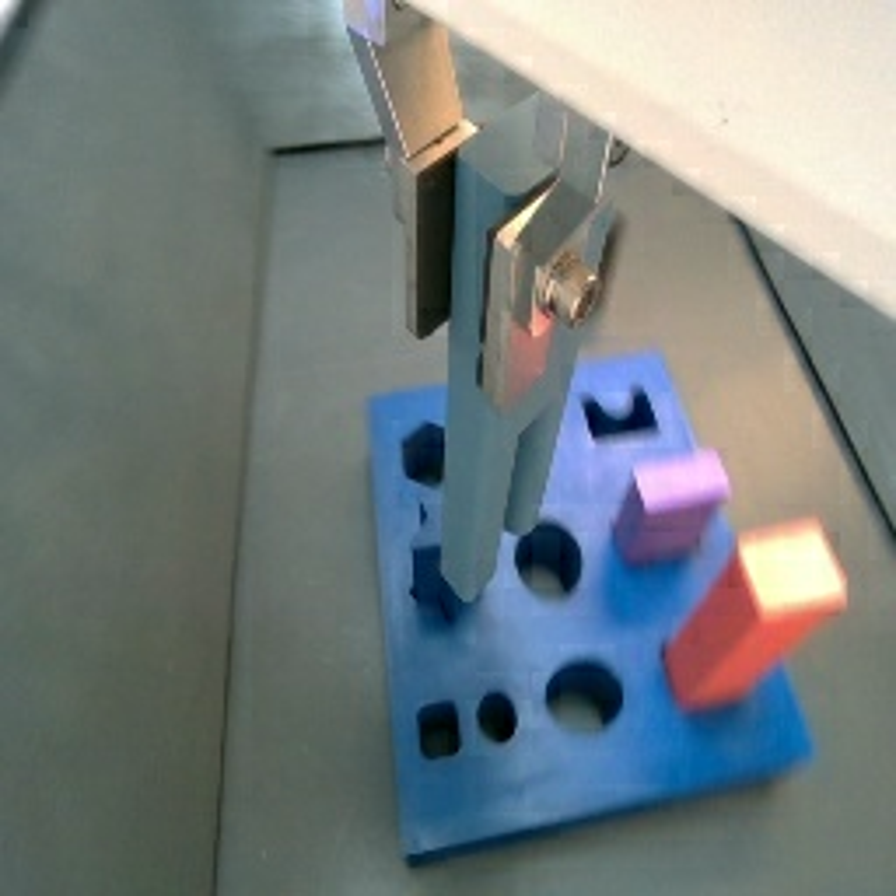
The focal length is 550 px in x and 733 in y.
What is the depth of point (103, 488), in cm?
34.0
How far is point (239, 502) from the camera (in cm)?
42.0
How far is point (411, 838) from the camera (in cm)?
27.9
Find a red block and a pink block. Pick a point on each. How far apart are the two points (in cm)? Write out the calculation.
Red block: at (761, 614), depth ~ 22.8 cm
Pink block: at (677, 502), depth ~ 30.7 cm
Gap in the image plane ~ 3.0 cm
Depth gap = 30.7 - 22.8 = 7.9 cm
Straight-line distance = sqrt(gap in the image plane**2 + depth gap**2) = sqrt(3.0**2 + 7.9**2) = 8.5 cm
